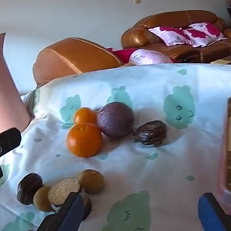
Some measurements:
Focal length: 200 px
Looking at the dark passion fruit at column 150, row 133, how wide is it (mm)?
about 41 millimeters
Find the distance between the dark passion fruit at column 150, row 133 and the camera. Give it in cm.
about 23.4 centimeters
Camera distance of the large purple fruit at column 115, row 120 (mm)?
about 245 millimeters
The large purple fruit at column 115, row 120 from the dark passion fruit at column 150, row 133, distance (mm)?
about 46 millimeters
